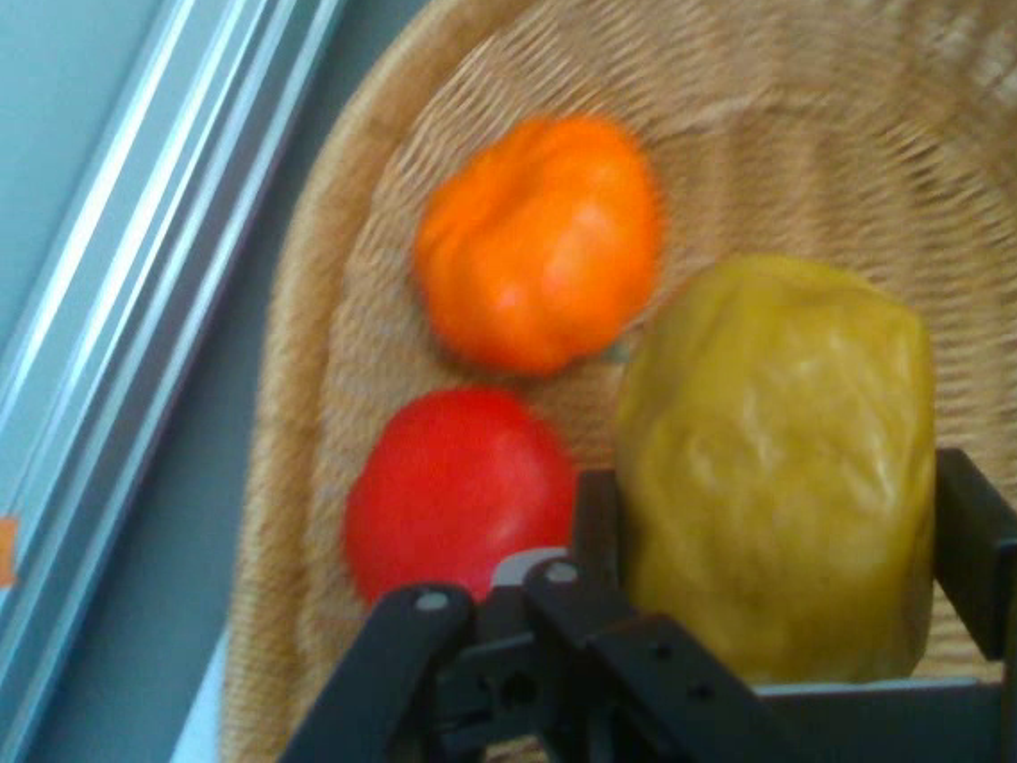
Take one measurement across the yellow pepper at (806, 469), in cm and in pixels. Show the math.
Actual size ≈ 4.8 cm
Endpoints: (617, 469), (935, 469)
Size in pixels = 935 - 617 = 318 px
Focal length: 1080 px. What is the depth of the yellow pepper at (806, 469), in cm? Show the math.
Distance from the camera = focal length * actual size / size in pixels = 1080 * 4.8 / 318 = 16.3 cm
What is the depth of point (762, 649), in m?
0.155
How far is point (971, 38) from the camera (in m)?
0.324
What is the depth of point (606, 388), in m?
0.354
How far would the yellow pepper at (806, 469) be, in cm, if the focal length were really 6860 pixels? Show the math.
Distance from the camera = focal length * actual size / size in pixels = 6860 * 4.8 / 318 = 103.5 cm
